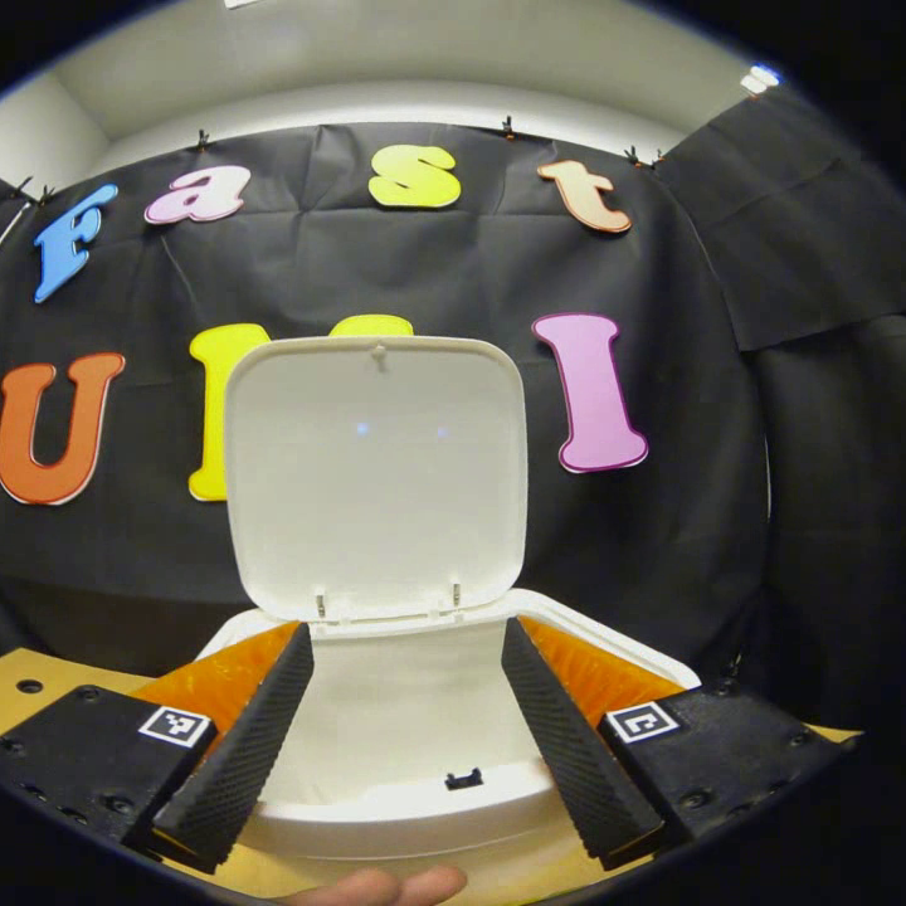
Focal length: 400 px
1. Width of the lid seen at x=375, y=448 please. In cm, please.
I'd estimate 18.7 cm.
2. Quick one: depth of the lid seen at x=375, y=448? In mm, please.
234 mm or so.
